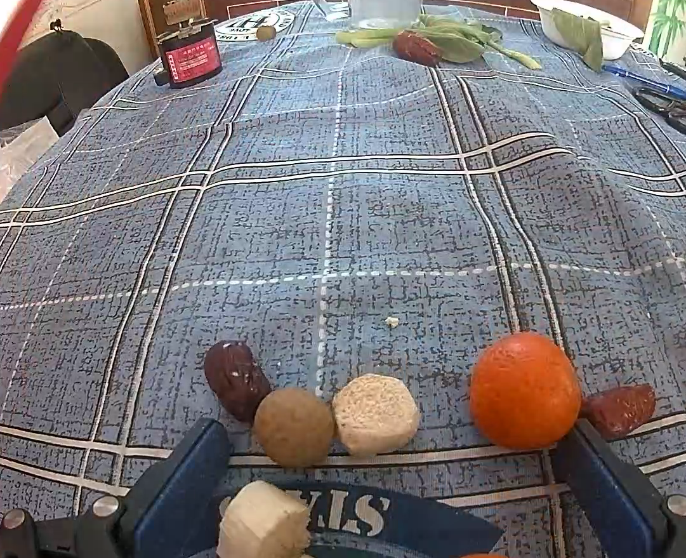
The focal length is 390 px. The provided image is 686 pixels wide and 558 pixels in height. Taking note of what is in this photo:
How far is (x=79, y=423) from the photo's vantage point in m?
0.116

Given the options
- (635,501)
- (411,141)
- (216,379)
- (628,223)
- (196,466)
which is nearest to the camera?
(635,501)

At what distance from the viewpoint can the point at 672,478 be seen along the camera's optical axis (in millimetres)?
77

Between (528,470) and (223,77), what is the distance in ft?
1.208

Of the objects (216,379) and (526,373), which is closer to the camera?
(526,373)

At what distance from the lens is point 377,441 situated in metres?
0.096

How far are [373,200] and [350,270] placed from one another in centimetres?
4.2

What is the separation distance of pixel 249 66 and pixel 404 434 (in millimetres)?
356

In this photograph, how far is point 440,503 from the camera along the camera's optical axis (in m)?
0.091

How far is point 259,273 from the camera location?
0.153m

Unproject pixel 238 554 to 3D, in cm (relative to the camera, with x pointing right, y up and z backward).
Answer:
(-2.7, -6.3, -7.2)

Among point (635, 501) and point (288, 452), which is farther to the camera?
point (288, 452)

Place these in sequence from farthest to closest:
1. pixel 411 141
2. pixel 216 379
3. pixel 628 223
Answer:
pixel 411 141 > pixel 628 223 > pixel 216 379

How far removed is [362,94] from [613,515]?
0.876 feet

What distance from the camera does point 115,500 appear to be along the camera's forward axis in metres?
0.065

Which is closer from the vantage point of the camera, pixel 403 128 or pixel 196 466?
pixel 196 466

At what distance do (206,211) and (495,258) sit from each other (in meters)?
0.134

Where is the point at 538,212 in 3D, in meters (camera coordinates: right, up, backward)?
(0.089, 0.032, -0.163)

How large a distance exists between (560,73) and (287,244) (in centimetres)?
31.3

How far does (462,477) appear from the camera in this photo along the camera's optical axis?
0.095m

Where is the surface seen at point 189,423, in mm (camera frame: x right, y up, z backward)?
(-51, -45, -114)

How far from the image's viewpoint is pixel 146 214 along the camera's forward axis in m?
0.190

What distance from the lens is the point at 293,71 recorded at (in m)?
0.302
